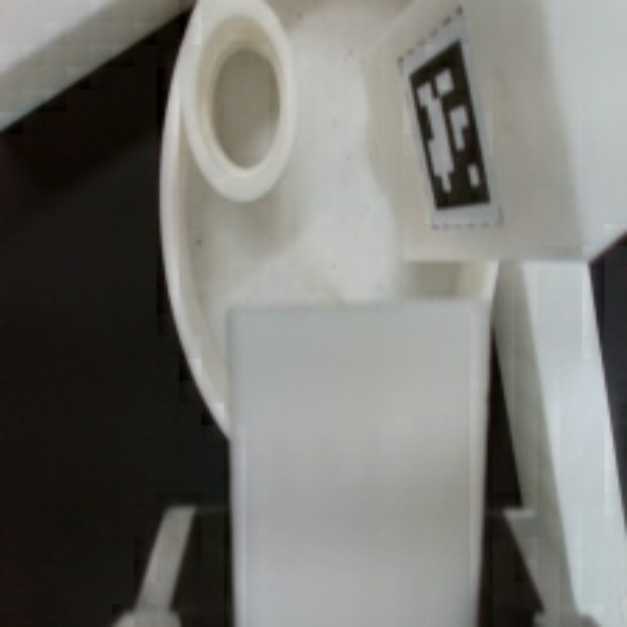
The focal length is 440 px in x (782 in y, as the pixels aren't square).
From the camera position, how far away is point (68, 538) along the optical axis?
16.4 cm

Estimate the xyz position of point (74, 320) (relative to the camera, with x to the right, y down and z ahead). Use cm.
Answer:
(-8.7, 0.2, 15.8)

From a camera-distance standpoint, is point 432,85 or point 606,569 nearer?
point 432,85

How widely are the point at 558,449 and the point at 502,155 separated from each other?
0.082 metres

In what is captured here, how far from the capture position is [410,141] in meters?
0.115

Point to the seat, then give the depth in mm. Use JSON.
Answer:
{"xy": [323, 225], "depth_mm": 153}

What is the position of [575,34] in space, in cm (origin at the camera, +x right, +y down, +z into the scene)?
(4.1, -2.4, 7.0)

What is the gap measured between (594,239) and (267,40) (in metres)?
0.090

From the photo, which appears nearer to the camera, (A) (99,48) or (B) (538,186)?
(B) (538,186)

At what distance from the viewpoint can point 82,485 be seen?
0.163 metres

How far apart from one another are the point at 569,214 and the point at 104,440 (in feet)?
0.502

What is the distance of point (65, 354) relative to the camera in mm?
158

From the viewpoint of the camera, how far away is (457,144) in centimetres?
9.8

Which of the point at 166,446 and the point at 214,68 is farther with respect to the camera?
the point at 166,446

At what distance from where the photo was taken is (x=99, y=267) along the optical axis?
15.7 centimetres

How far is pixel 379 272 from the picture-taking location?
157mm

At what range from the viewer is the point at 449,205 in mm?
107

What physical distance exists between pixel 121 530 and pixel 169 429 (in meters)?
0.028
